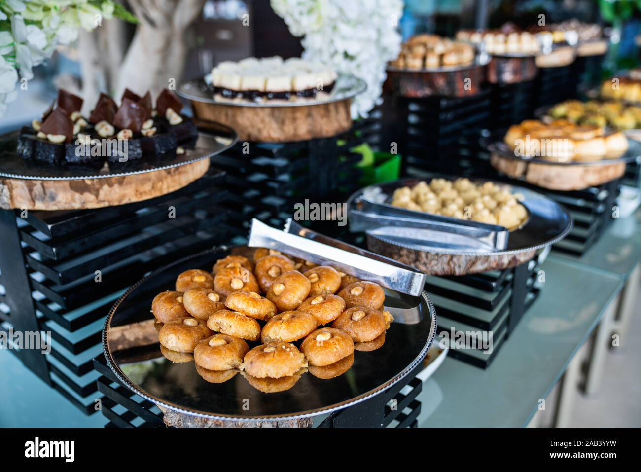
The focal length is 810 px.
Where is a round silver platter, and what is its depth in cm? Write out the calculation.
Location: (238, 390)
Endpoints: (105, 352), (415, 365)
Span in pixels = sqrt((415 - 105)**2 + (365 - 352)**2) = 310 px
Actual span ~ 31.3 cm
Depth = focal length * actual span / span in pixels = 810 * 31.3 / 310 = 81.8 cm
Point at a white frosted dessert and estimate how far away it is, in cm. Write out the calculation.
Location: (271, 79)
Endpoints: (211, 80), (336, 76)
Span in pixels = sqrt((336 - 211)**2 + (80 - 76)**2) = 125 px
Actual span ~ 19.5 cm
Depth = focal length * actual span / span in pixels = 810 * 19.5 / 125 = 126.4 cm
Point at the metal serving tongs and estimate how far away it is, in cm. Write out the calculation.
Location: (338, 255)
Endpoints: (252, 227), (423, 284)
Span in pixels = sqrt((423 - 252)**2 + (284 - 227)**2) = 180 px
Actual span ~ 22.1 cm
Depth = focal length * actual span / span in pixels = 810 * 22.1 / 180 = 99.5 cm
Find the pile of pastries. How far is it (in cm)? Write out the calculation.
Location: (268, 319)
Endpoints: (157, 321), (391, 319)
Span in pixels = sqrt((391 - 157)**2 + (321 - 319)**2) = 234 px
Actual span ~ 25.1 cm
Depth = focal length * actual span / span in pixels = 810 * 25.1 / 234 = 86.9 cm
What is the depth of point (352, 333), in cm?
85.9
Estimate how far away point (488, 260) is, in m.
1.114
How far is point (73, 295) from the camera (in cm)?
103.5
